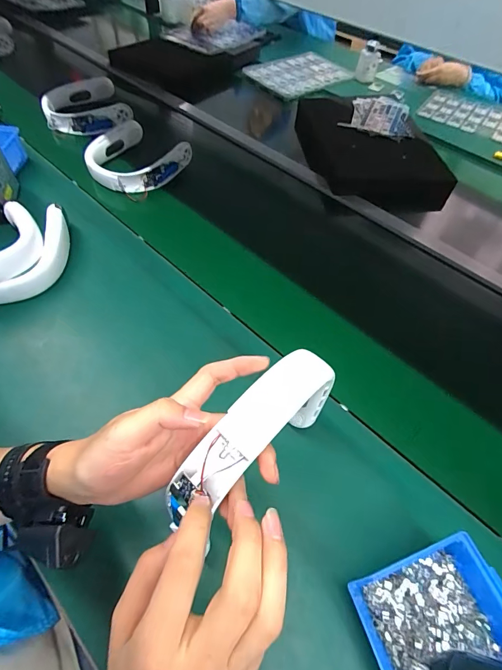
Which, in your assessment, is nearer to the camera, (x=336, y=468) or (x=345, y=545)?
(x=345, y=545)

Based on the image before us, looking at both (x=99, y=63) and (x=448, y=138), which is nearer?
(x=448, y=138)

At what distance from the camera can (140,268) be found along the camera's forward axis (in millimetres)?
643

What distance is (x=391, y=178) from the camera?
0.881 metres

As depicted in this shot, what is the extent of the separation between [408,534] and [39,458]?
39.6 centimetres

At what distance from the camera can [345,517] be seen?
42.7 cm

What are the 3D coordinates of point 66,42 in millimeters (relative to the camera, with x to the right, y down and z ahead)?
(-675, -1067, 1302)

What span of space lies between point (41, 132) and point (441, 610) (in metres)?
1.504

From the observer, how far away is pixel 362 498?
1.433 feet

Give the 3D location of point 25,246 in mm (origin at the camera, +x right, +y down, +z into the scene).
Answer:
(-362, -141, 572)

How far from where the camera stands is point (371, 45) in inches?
46.14

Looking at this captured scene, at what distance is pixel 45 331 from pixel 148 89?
96.4 cm

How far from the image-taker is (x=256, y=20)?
1.317 m

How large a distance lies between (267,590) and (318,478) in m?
0.267

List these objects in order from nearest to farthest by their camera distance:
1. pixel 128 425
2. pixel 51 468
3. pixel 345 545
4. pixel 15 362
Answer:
pixel 128 425
pixel 51 468
pixel 345 545
pixel 15 362

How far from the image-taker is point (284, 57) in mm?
1288

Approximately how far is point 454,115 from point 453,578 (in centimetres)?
131.9

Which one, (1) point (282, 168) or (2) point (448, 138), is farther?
(2) point (448, 138)

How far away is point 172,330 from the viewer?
0.587 metres

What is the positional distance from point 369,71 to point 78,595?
5.165 ft

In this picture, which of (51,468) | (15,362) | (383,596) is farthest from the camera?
(15,362)

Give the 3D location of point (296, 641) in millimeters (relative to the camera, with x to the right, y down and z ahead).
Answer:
(46, 311, 361)

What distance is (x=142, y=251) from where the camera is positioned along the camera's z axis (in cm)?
66.6
